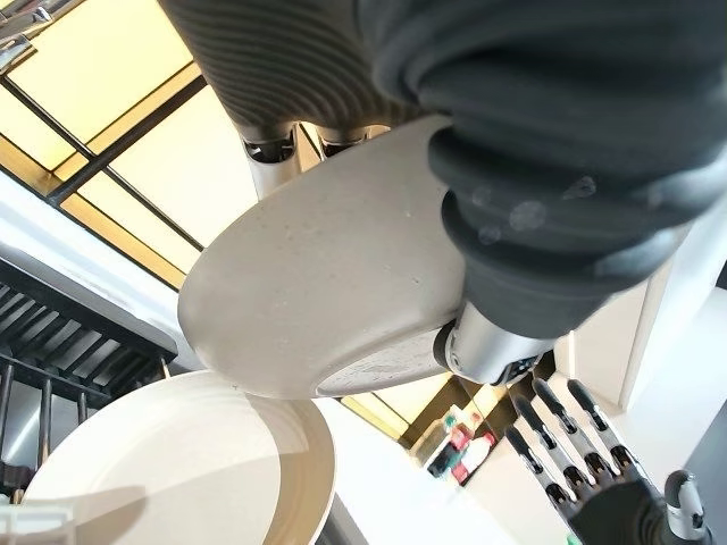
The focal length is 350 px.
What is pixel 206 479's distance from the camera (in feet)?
0.895

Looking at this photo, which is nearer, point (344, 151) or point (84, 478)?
point (344, 151)

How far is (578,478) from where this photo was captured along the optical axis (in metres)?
0.311

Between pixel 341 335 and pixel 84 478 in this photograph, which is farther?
pixel 84 478

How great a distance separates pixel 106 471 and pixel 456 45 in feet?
1.130

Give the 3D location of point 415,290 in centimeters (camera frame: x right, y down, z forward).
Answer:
(1.1, -0.1, 8.7)

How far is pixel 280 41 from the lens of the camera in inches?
2.77

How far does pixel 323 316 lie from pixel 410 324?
0.078 feet

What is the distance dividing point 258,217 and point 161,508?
27.5 cm

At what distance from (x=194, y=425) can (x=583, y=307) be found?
317 mm

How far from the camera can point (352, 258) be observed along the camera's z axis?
86 mm

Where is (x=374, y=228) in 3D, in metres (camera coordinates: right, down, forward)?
(0.001, -0.015, 0.081)

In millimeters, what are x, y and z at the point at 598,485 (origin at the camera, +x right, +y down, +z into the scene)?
(193, 164, 304)

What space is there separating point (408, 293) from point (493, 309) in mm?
21

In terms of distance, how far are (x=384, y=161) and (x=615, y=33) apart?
4.1cm

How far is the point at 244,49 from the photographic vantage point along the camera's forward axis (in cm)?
7.3

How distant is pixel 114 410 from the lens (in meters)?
0.286

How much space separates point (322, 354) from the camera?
0.342 ft

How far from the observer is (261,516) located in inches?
10.33

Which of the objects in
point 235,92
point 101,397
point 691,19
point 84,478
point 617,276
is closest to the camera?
point 691,19

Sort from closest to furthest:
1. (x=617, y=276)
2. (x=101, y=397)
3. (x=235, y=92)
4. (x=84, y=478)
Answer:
(x=617, y=276), (x=235, y=92), (x=84, y=478), (x=101, y=397)

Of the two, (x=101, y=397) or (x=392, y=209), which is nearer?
(x=392, y=209)

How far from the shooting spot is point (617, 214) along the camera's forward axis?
0.054 metres
